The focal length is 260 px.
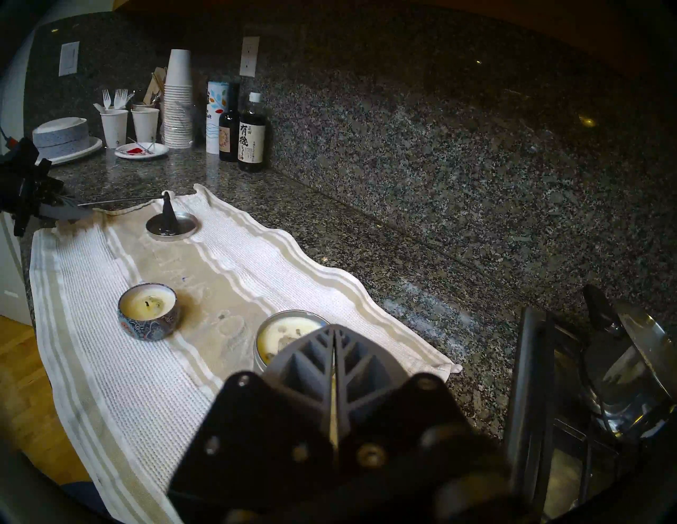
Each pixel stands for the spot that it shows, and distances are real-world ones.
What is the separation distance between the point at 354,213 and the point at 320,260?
0.786 feet

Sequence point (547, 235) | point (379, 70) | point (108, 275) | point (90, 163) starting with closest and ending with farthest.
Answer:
1. point (108, 275)
2. point (547, 235)
3. point (379, 70)
4. point (90, 163)

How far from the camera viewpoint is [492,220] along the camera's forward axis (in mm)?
472

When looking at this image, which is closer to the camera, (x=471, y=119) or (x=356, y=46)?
(x=471, y=119)

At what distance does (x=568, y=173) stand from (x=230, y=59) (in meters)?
0.908

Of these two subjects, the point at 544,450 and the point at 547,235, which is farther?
the point at 547,235

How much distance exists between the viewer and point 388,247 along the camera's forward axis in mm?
526

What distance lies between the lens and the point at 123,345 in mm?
230

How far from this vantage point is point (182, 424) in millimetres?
190

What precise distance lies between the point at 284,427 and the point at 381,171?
1.879ft

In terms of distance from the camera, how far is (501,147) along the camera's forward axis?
0.417 meters

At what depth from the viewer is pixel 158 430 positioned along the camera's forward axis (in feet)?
0.590

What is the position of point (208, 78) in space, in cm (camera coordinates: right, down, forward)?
(-41.9, -61.0, 76.6)

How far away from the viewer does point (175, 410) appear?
0.197 metres

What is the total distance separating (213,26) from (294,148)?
0.529 meters

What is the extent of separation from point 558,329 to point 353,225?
0.447 m

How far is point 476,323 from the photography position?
1.281 feet

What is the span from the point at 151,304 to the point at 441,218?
51.9 centimetres

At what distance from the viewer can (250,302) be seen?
0.317 m

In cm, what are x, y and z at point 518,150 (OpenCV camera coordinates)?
(32.3, -19.2, 40.3)

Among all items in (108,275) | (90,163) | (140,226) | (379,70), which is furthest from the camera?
(90,163)

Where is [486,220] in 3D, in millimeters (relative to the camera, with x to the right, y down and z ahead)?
(297, -78, 478)

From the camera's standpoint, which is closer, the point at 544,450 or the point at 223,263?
the point at 544,450
